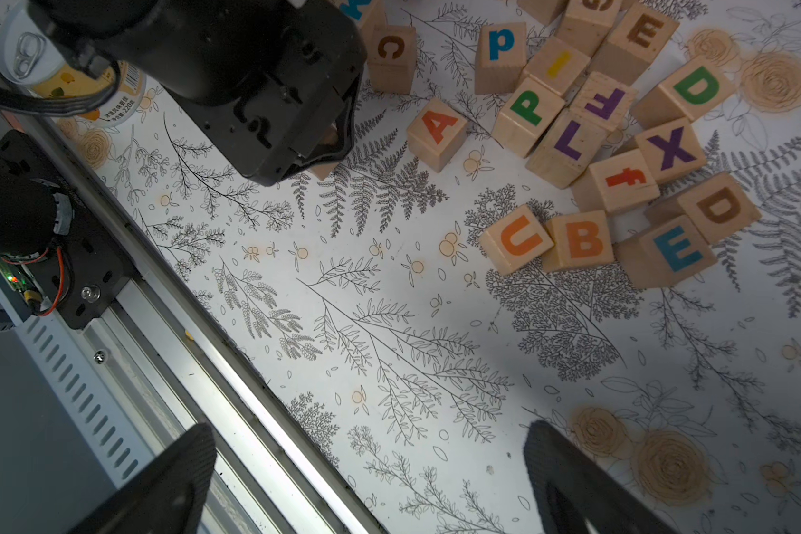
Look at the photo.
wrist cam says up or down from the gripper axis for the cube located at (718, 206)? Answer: up
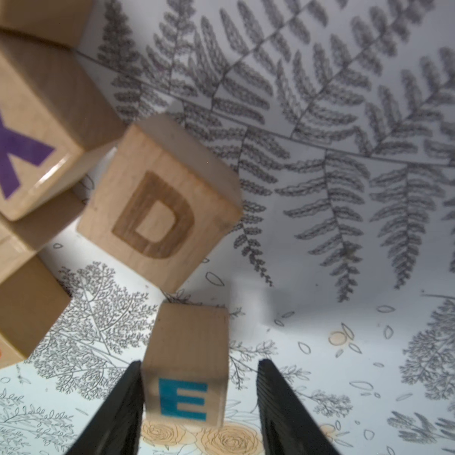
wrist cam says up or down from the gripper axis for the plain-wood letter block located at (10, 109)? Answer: up
